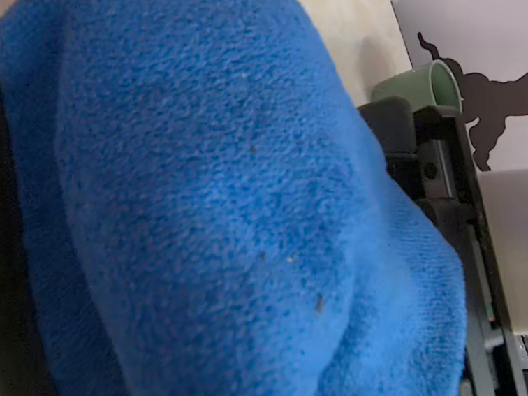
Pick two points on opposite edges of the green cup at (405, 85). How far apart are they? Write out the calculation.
Physical size ≈ 9.6 cm
Edge pixels: (376, 85), (457, 85)
Size in pixels = 457 − 376 = 81 px
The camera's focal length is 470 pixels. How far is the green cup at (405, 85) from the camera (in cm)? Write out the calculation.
Distance from the camera = focal length × physical size / size in pixels = 470 × 9.6 / 81 = 55.7 cm
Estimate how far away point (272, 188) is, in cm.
7.6
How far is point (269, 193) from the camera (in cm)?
7.6
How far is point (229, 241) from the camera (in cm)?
6.9
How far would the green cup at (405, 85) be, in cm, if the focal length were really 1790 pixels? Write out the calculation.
Distance from the camera = focal length × physical size / size in pixels = 1790 × 9.6 / 81 = 212.1 cm
